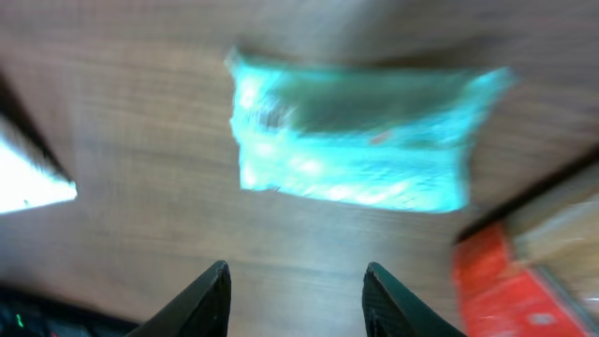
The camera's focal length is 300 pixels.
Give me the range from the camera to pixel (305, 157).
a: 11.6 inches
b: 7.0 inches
b
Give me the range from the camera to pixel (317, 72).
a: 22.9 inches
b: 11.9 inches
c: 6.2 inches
c
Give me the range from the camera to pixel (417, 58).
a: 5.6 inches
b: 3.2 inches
a
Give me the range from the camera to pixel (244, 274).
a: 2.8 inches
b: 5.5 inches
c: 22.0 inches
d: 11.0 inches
d
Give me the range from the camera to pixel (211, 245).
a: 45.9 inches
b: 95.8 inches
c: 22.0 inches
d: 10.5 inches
d
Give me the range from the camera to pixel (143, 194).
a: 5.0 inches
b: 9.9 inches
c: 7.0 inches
b
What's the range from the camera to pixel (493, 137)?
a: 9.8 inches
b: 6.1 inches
b
